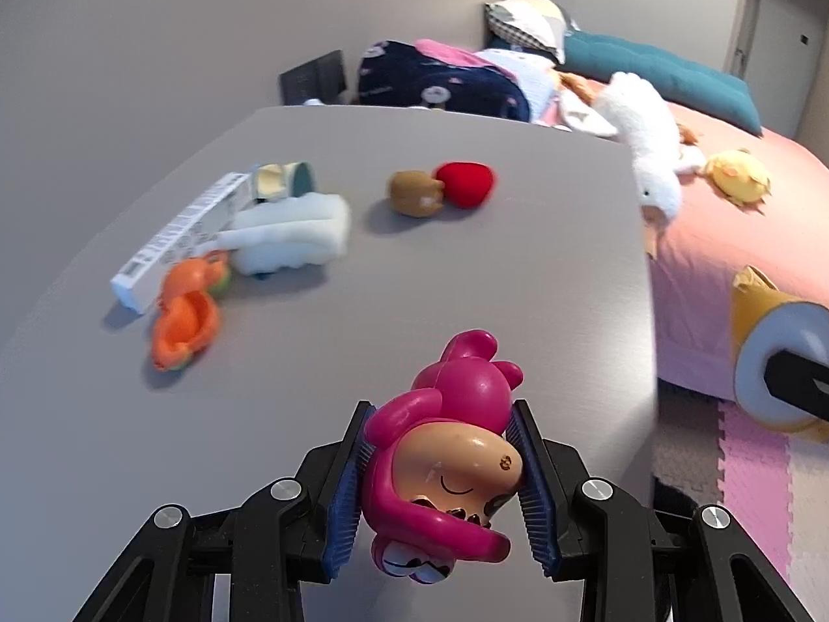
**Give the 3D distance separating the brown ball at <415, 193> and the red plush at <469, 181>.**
It comes to 1.7 inches.

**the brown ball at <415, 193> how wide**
The brown ball at <415, 193>: about 1.5 inches.

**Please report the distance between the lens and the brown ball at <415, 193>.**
The camera is 10.4 inches from the brown ball at <415, 193>.

